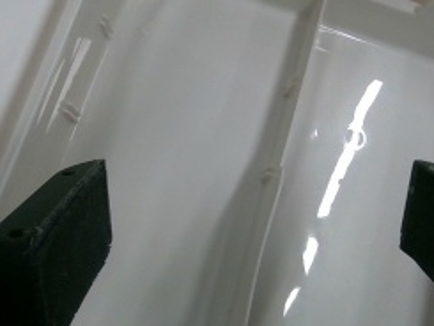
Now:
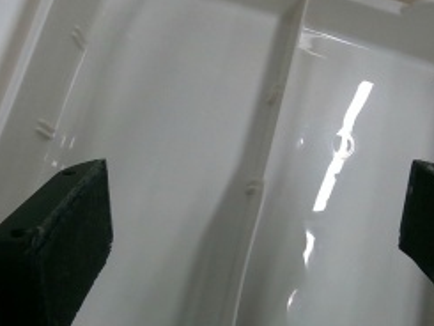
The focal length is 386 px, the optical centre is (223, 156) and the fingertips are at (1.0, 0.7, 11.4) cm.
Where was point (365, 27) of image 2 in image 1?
[380, 26]
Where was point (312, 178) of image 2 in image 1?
[324, 168]
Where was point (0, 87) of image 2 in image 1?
[33, 71]
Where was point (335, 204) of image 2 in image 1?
[345, 195]
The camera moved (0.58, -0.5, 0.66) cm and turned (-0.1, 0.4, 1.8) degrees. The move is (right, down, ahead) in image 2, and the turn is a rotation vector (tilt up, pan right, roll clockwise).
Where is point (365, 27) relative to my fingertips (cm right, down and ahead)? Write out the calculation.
In image 1: (380, 26)
Lens distortion: small
With the camera's turn undone = (380, 26) rotated by (0.1, -0.4, -1.8) degrees = (373, 21)
Parallax in x = 373 - 365 = 8 px, too small to triangulate
Estimated depth ≈ 16.0 cm
Right of the camera = (x - centre x) × depth / focal length = (365 - 223) × 16.0 / 386 = 5.9 cm
Down from the camera = (y - centre y) × depth / focal length = (27 - 156) × 16.0 / 386 = -5.3 cm
Offset = (right, down, depth) - fingertips = (5.9, -5.3, 16.0) - (1.0, 0.7, 11.4) = (4.9, -6.0, 4.6) cm
Between the fingers? no
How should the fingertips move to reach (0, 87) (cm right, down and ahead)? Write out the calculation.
In image 1: (33, 71)
Lens distortion: small
With the camera's turn undone = (33, 71) rotated by (0.1, -0.4, -1.8) degrees = (27, 76)
Parallax in x = 27 - 0 = 27 px
Pixels from centre = 27 - 223 = -196 px
Depth = (focal length × move right - pixels from centre × move ahead) / parallax = (386 × 0.58 - (-196) × 0.66) / 27 = (223.88 - (-129.36)) / 27 = 353.24 / 27 = 13.1 cm
Right of the camera = (x - centre x) × depth / focal length = (0 - 223) × 13.1 / 386 = -7.6 cm
Down from the camera = (y - centre y) × depth / focal length = (87 - 156) × 13.1 / 386 = -2.3 cm
Offset = (right, down, depth) - fingertips = (-7.6, -2.3, 13.1) - (1.0, 0.7, 11.4) = (-8.6, -3.0, 1.7) cm
Between the fingers? no
